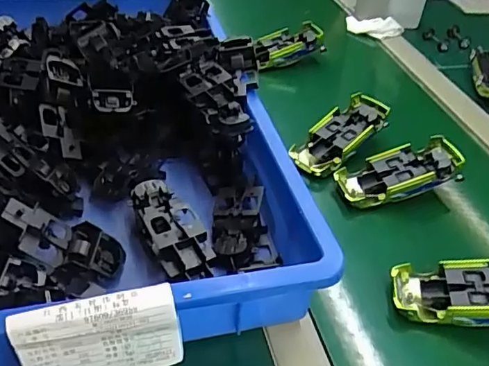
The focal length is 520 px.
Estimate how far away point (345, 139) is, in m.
0.589
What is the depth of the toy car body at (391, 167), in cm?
55.4
